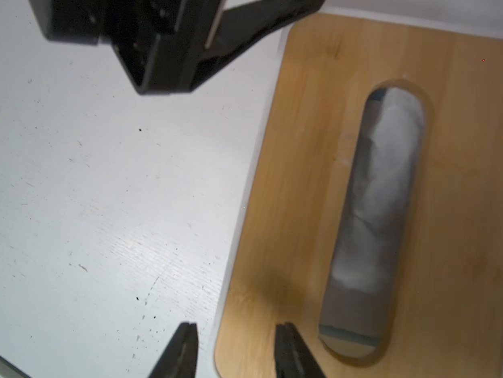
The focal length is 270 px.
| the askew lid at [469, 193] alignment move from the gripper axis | right: 0.10 m, up: 0.03 m |
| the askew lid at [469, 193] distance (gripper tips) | 0.11 m |
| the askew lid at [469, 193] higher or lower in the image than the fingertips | higher |
